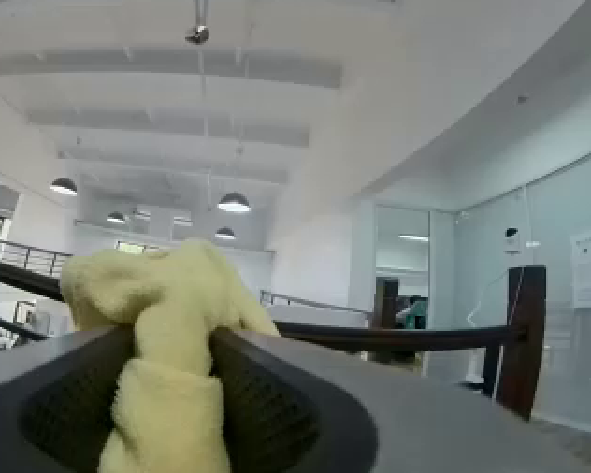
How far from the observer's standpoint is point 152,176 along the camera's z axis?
521.2cm

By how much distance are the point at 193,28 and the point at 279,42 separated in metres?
1.45

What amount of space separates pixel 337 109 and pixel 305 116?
0.71 m

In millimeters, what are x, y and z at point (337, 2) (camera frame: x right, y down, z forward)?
(543, -1977, 2111)

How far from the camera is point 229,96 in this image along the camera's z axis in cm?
361.6

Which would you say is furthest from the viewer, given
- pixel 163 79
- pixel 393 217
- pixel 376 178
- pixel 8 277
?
pixel 393 217

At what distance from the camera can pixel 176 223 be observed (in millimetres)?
5576

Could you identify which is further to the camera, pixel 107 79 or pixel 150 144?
pixel 150 144

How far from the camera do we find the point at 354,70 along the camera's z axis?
124.14 inches

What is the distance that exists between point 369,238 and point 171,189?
155.08 inches

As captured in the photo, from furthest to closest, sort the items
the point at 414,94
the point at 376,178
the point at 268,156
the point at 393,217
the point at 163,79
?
the point at 268,156, the point at 393,217, the point at 163,79, the point at 376,178, the point at 414,94

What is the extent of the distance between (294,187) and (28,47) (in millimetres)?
5097

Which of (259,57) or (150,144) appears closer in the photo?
(259,57)

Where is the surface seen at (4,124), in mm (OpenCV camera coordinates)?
(-4695, -1805, 2732)

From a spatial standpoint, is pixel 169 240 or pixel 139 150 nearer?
pixel 139 150

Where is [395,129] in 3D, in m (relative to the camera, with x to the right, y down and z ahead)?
(0.891, -0.860, 2.426)

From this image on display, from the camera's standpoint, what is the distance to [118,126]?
12.389ft

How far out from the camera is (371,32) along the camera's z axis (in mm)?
2686

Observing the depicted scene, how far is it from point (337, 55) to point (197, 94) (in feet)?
6.45

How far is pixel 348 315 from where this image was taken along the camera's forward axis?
2.63 metres

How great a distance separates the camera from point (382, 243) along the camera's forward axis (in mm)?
4180

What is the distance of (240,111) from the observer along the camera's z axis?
4.01 metres

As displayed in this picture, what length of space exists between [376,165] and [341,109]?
128.2cm
